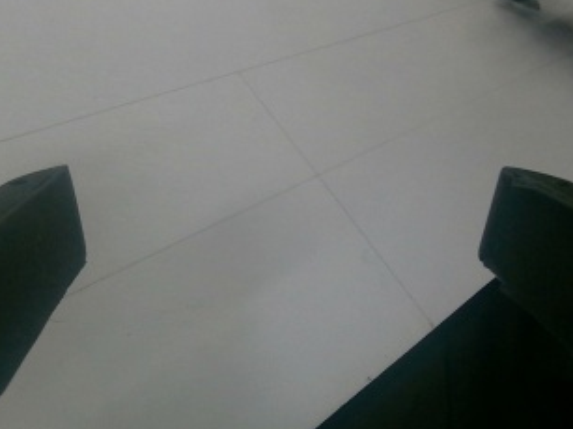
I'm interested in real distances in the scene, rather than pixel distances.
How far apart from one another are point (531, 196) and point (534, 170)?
27.8 cm

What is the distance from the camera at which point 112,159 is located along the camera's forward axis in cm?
21.4

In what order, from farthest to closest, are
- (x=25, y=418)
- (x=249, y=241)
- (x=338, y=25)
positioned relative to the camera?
(x=338, y=25), (x=249, y=241), (x=25, y=418)

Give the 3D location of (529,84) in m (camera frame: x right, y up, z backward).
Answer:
(0.211, 0.113, -0.369)

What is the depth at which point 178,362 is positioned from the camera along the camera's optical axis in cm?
17.6

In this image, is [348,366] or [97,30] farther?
[97,30]

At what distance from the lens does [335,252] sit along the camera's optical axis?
0.228 meters

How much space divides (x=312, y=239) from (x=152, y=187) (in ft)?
0.303

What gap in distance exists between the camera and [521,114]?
0.343 metres

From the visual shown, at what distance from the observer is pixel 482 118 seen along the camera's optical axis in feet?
1.072

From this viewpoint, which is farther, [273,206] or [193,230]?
[273,206]

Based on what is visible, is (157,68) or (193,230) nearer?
(193,230)

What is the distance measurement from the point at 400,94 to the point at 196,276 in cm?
21.1

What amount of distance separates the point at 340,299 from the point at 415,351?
4.7 centimetres

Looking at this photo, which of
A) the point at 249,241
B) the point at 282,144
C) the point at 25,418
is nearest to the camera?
the point at 25,418

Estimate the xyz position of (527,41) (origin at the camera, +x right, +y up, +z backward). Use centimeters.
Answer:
(22.8, 16.4, -40.3)

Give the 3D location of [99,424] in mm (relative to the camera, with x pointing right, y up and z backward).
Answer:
(-75, -84, -156)

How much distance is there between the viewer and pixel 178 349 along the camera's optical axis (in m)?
0.178

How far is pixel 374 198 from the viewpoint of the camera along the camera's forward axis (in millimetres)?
256

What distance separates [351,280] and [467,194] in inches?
4.50

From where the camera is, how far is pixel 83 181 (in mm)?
203

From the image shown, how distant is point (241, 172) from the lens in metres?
0.235

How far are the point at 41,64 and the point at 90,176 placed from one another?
85 mm
